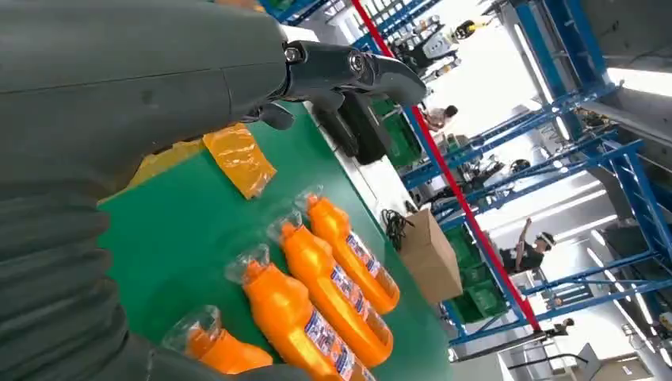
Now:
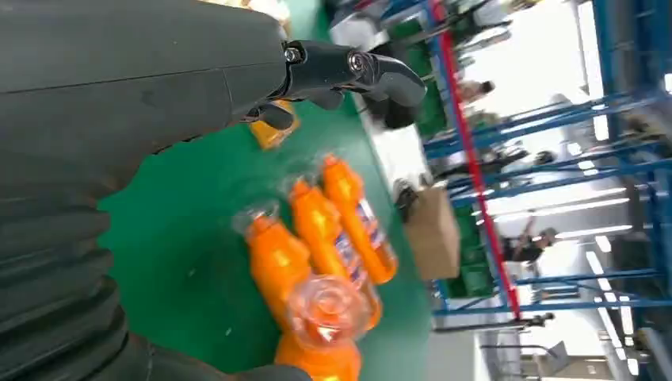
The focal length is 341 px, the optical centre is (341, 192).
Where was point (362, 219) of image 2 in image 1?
[355, 249]
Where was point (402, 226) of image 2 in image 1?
[397, 253]
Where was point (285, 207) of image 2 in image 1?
[276, 250]
